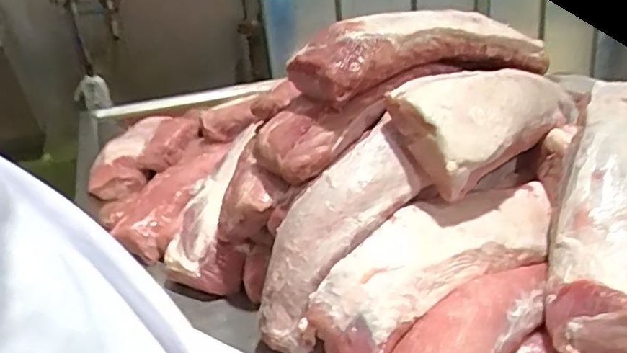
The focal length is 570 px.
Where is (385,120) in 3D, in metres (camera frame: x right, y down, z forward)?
(0.096, -0.074, 0.757)

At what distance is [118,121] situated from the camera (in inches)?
73.23

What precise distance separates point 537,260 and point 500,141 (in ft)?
0.543

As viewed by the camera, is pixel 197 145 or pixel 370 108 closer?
pixel 370 108

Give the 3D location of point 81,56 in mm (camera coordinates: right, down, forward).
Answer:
(-951, -491, 2353)

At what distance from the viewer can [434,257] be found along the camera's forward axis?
0.666m

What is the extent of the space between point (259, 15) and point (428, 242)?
1.889 metres

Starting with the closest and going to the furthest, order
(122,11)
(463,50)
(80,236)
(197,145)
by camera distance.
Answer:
(80,236) → (463,50) → (197,145) → (122,11)

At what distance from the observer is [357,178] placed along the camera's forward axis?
701mm

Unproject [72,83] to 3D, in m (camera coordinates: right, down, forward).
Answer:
(-1.010, -0.387, 2.405)

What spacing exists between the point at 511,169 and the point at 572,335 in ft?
1.297

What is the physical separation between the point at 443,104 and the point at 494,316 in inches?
10.30

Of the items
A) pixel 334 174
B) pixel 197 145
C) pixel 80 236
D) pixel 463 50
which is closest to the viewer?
pixel 80 236

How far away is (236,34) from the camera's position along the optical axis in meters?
2.333

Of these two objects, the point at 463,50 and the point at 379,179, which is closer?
the point at 379,179

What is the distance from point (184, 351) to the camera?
23.5 cm

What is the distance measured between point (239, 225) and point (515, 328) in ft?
1.299

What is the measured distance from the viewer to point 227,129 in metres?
1.208

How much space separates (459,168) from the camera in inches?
26.84

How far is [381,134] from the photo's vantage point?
753 millimetres

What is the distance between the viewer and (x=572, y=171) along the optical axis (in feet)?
2.445

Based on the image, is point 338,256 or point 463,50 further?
point 463,50

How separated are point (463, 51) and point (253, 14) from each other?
5.486 feet
